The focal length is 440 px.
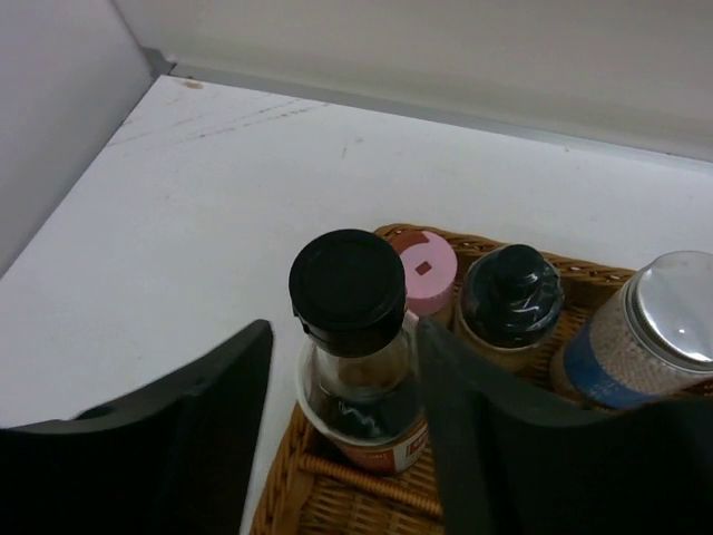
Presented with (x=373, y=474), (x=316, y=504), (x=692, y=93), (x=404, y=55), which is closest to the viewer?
(x=373, y=474)

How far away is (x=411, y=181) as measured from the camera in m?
0.445

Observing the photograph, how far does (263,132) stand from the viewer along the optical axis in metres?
0.502

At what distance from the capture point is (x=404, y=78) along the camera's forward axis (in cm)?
49.1

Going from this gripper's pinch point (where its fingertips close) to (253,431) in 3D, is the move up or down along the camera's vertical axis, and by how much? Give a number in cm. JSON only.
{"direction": "down", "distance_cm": 2.6}

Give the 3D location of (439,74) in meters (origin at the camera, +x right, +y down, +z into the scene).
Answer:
(0.087, -0.212, 0.470)

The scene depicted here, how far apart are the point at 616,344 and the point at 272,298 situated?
0.278m

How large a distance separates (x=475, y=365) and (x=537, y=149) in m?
0.408

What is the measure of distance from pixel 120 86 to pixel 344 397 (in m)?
0.636

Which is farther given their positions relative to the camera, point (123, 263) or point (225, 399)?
point (123, 263)

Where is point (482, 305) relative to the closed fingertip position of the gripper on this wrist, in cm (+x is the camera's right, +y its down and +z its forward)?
(7.7, 0.1, 10.3)

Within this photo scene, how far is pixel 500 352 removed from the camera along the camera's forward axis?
270 millimetres

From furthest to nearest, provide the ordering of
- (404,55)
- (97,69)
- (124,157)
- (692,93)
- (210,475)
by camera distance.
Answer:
(97,69) > (124,157) > (404,55) > (692,93) > (210,475)

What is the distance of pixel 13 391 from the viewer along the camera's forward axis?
39.1 centimetres

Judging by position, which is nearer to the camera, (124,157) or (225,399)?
(225,399)

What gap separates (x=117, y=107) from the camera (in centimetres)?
61.5

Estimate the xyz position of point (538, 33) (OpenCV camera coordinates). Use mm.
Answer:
(163, -215, 392)

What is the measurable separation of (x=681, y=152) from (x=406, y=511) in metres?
0.420

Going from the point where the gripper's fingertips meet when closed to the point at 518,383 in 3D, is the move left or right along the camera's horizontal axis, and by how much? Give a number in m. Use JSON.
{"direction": "right", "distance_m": 0.037}

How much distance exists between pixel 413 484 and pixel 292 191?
0.299m

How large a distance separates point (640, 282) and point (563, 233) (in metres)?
0.200

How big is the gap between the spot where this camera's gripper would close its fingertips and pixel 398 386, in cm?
3.6

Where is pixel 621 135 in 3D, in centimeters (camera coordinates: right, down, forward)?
(27.1, -14.0, 44.7)

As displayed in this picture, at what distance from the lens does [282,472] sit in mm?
276

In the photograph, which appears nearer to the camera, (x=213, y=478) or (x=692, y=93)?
(x=213, y=478)

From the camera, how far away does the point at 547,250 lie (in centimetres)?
39.2

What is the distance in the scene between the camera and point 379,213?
0.431 m
